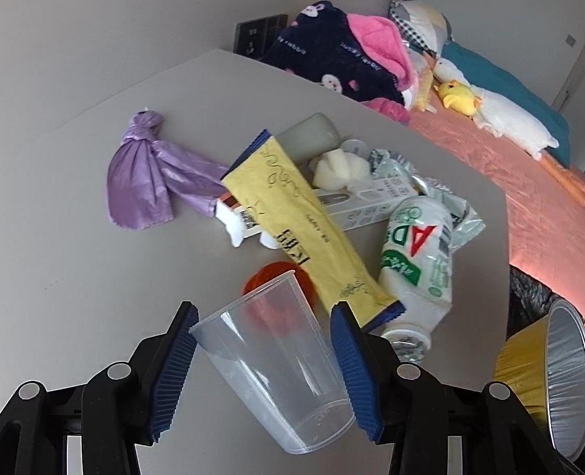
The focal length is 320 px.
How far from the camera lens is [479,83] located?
136.1 cm

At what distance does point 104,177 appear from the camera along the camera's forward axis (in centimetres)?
24.0

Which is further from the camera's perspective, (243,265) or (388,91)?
(388,91)

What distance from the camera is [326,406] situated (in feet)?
0.358

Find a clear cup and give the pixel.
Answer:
(275, 365)

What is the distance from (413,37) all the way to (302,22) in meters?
1.328

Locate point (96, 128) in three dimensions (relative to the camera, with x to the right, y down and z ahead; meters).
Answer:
(-0.205, -0.117, 0.276)

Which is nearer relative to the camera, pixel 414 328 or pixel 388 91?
pixel 414 328

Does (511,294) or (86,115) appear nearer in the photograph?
(86,115)

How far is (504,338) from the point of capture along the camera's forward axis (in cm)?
23.7

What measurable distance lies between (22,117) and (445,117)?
1.376 meters

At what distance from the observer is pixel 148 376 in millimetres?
73

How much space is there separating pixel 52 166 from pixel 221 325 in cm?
25.9

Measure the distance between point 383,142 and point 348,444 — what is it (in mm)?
326

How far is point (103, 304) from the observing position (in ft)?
0.585

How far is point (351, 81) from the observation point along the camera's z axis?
0.517 meters

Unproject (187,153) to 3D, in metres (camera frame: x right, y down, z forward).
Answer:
(-0.092, -0.074, 0.263)

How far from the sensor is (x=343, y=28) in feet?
1.608
